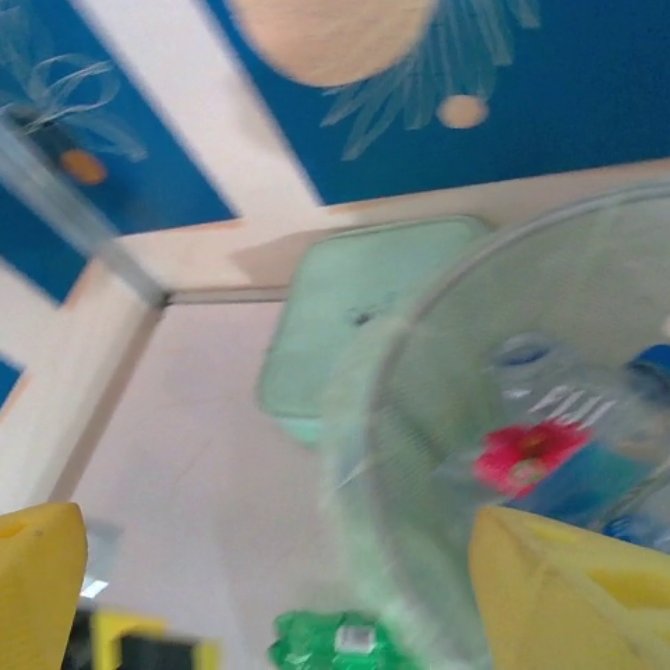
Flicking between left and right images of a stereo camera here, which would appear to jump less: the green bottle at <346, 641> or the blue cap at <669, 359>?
the green bottle
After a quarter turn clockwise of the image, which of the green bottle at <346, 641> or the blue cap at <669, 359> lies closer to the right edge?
the blue cap
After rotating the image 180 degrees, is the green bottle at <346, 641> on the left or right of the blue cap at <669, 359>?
right
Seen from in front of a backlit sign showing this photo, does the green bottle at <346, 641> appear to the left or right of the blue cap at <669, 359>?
left
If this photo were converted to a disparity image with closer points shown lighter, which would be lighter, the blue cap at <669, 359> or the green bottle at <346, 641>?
the blue cap
